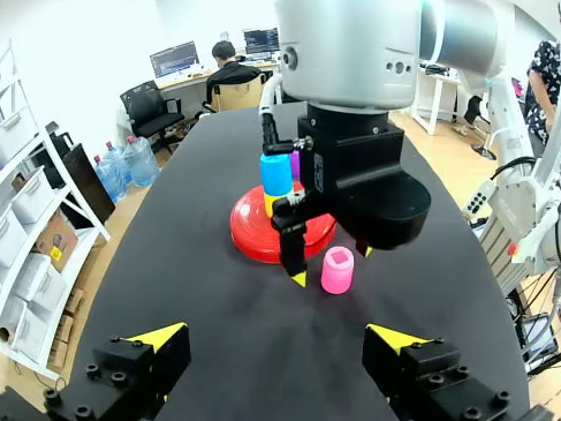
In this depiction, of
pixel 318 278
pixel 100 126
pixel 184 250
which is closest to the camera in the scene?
pixel 318 278

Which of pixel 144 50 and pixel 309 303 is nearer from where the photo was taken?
pixel 309 303

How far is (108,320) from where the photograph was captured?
28.1 centimetres

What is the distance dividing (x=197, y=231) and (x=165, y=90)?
110.34 inches

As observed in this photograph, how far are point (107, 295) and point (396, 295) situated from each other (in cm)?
44.9

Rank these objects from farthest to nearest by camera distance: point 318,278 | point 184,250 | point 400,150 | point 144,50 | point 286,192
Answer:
point 144,50 > point 184,250 > point 286,192 > point 318,278 > point 400,150

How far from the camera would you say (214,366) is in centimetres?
23.4

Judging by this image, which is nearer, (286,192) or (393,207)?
(393,207)

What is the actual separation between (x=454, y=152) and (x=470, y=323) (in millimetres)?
2505

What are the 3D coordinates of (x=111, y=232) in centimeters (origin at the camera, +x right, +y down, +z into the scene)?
(-133.5, 13.4, 157.8)

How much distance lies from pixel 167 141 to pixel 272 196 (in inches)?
102.49

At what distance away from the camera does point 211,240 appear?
1.277 ft

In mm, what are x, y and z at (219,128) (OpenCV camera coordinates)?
(-208, -288, 794)

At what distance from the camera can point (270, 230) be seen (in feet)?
1.189

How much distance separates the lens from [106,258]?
4.462ft

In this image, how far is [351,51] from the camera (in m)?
0.106

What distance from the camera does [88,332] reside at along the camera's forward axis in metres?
0.261

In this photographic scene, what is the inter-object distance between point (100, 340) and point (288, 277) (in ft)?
1.016

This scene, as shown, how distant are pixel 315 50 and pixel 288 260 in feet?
0.625

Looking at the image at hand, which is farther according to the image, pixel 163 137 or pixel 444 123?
pixel 444 123

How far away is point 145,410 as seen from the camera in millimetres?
51

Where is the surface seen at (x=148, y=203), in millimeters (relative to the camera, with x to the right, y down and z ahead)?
(-303, -23, 501)

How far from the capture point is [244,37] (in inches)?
96.98
